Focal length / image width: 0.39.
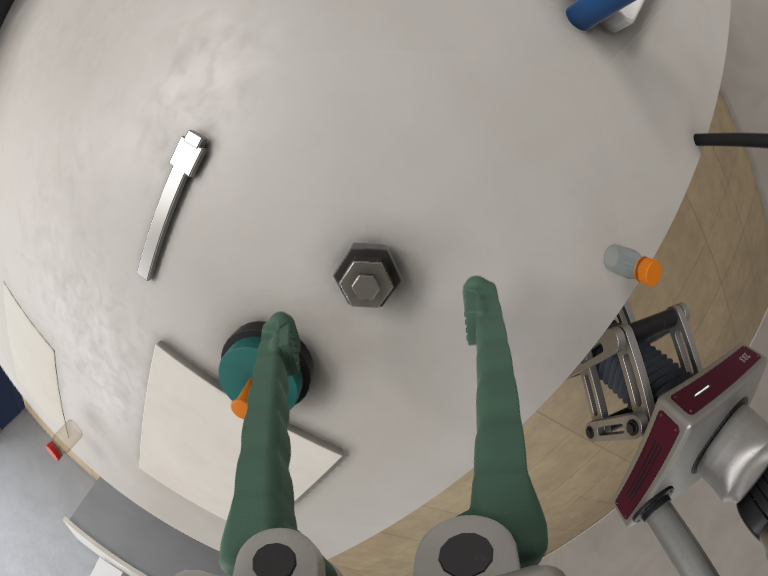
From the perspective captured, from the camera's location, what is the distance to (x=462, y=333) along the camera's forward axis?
0.869ft

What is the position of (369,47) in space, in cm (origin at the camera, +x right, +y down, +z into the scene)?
(-1.2, -19.1, 18.8)

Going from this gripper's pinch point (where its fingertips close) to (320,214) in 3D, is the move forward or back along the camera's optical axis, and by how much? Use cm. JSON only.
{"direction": "forward", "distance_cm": 5.8}

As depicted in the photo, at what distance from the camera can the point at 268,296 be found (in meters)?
0.252

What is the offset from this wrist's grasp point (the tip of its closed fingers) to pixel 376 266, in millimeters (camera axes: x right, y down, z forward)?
(-2, -29, 31)

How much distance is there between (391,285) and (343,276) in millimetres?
34

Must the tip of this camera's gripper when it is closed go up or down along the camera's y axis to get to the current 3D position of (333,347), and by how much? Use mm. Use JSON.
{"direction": "down", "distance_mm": 39}

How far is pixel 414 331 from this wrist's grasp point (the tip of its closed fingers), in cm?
9.8

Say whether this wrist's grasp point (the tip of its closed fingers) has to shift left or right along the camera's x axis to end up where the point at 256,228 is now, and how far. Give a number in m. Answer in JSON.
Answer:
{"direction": "left", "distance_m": 0.103}

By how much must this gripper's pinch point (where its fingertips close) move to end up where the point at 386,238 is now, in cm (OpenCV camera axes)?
(0.5, -5.4, 6.5)

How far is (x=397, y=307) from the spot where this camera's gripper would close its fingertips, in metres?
0.085

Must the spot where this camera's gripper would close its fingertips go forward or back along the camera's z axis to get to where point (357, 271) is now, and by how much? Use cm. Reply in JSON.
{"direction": "forward", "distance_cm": 3.2}

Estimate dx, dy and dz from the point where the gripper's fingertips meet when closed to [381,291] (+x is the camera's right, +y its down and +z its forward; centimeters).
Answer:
(0.1, -1.2, 3.6)

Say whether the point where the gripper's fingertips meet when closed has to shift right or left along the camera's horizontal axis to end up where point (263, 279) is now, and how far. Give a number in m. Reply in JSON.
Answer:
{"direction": "left", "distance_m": 0.101}

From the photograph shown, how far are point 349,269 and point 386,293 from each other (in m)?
0.030

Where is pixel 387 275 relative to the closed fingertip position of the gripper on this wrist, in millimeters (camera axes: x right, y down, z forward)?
(5, -23, 33)

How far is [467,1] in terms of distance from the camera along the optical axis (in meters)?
0.170

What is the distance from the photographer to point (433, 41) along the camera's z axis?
0.609 feet

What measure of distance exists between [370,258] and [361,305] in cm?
3.4

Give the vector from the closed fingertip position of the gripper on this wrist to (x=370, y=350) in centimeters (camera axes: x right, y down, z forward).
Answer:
(-0.9, 4.2, 9.6)
